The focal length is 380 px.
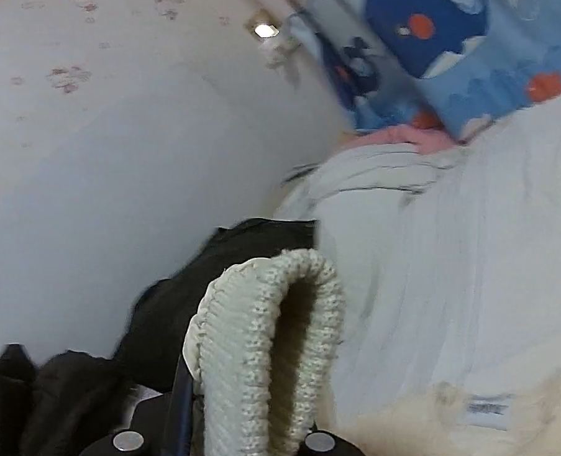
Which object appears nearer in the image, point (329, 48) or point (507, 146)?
point (507, 146)

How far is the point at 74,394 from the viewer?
451mm

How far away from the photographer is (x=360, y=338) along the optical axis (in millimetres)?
634

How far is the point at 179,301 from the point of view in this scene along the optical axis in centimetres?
59.1

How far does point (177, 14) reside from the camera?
3.454ft

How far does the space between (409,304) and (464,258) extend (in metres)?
0.122

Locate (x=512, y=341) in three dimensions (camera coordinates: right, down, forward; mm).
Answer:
(315, 136, 424)

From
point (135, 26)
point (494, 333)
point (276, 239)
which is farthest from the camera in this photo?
point (135, 26)

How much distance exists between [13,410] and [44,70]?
0.895m

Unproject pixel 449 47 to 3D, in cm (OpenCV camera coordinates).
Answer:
(36.2, -37.6, 67.8)

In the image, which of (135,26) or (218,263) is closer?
(218,263)

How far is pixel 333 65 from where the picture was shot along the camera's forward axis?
88.5cm

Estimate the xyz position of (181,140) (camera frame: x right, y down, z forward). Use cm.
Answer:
(-28.6, -26.5, 108.9)

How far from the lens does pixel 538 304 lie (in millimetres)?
426

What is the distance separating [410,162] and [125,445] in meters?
0.837

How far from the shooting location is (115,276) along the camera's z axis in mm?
875

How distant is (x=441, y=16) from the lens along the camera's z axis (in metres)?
0.645

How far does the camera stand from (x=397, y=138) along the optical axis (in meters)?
0.871

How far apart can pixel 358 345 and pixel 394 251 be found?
7.68 inches

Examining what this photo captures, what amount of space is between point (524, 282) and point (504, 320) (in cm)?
6.5

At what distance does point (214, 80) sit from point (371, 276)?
33.36 inches

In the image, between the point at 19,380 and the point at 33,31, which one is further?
the point at 33,31

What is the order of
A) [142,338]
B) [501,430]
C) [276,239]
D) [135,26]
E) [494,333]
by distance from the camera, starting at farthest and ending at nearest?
[135,26] > [276,239] > [142,338] > [494,333] > [501,430]
